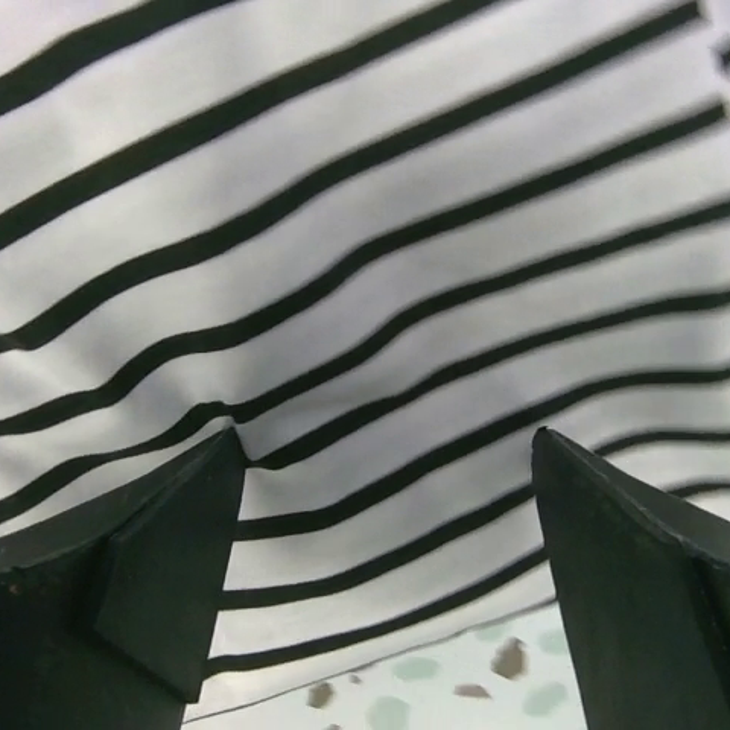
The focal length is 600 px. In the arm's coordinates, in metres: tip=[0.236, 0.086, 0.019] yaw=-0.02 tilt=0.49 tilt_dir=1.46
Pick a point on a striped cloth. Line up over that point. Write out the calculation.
Striped cloth: at (390, 236)
Going straight down, the gripper lands at: (386, 419)
Gap right in the image ≈ 0.001 m
Gap up in the image ≈ 0.049 m
Image right, in the arm's axes = (cos(yaw), sin(yaw)) = (cos(-0.02), sin(-0.02)) = (1.000, -0.020)
Image up, in the arm's axes = (-sin(yaw), cos(yaw)) = (0.020, 1.000)
Move = gap right * image right + gap up * image up = 0.001 * (1.000, -0.020) + 0.049 * (0.020, 1.000) = (0.002, 0.049) m
New position = tip + move = (0.236, 0.086) + (0.002, 0.049) = (0.238, 0.135) m
Length of the move = sqrt(0.002^2 + 0.049^2) = 0.049 m
Lined up before moving (within 0.02 m)? 0.049 >= 0.02, so no
